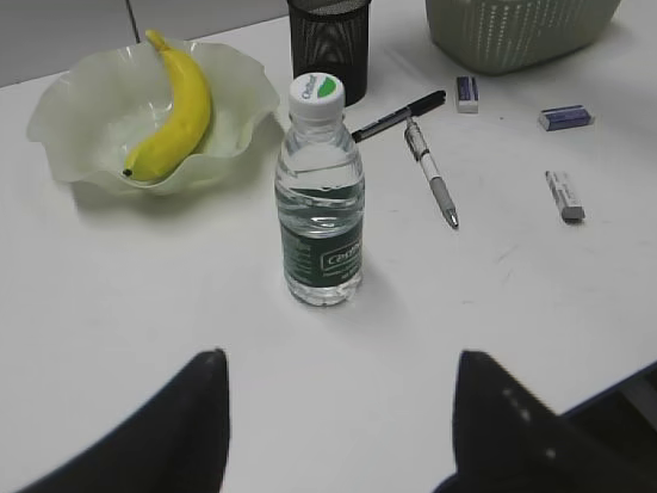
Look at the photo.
Which sits closer to the camera, the point at [618, 269] or the point at [562, 37], in this frame?
Answer: The point at [618, 269] is the nearer one.
Camera distance of the point at [389, 257]?
Answer: 0.464 meters.
need distance the point at [323, 34] to the point at [618, 269]
Answer: Estimated: 0.325 meters.
Please give distance of the point at [562, 37] from the point at [128, 239].
Answer: About 0.482 meters apart.
How far from the camera would you say the point at [45, 116] is?
Answer: It's roughly 0.520 meters from the lens.
How far from the camera would you say the point at [128, 239] is?
Answer: Somewhere near 0.483 meters.
quick q: the point at [396, 221] under 1 meter from the cam? Answer yes or no.
Answer: Yes.
Find the real distance, not the image one, between the point at [389, 257] and the point at [45, 116].
Answer: Somewhere around 0.328 meters.
